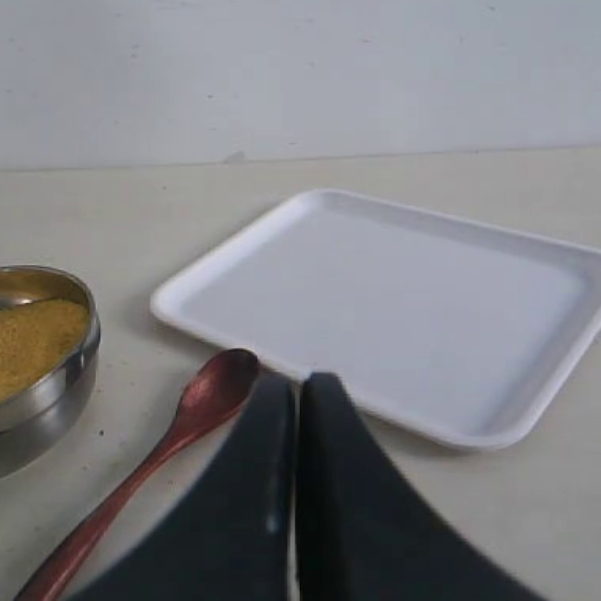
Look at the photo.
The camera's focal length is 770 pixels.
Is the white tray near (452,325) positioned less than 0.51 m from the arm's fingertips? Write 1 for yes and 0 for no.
1
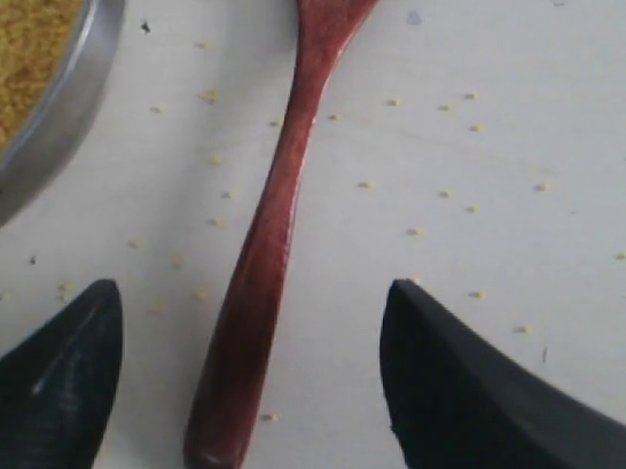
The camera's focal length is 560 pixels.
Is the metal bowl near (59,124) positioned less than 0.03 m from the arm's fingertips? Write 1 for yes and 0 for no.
0
